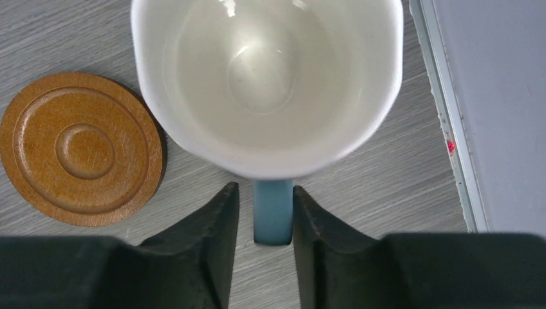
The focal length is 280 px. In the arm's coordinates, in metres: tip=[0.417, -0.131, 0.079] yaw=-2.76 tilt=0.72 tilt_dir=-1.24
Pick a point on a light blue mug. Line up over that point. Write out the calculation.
Light blue mug: pixel (315, 83)
Spot straight below the gripper: (261, 169)
Offset right in the image: about 0.018 m
Offset up in the image: about 0.053 m
Image right, in the arm's axes = (cos(yaw), sin(yaw)) = (cos(-2.76), sin(-2.76)) = (-0.928, -0.372)
Image up, in the arm's axes = (-sin(yaw), cos(yaw)) = (0.372, -0.928)
Move = offset right * image right + offset up * image up = 0.018 * (-0.928, -0.372) + 0.053 * (0.372, -0.928) = (0.003, -0.056) m
Target = tip + move = (0.417, -0.131) + (0.003, -0.056) = (0.420, -0.187) m
Length of the move = sqrt(0.003^2 + (-0.056)^2) = 0.056 m
Already lined up (within 0.02 m)? 0.056 >= 0.02, so no
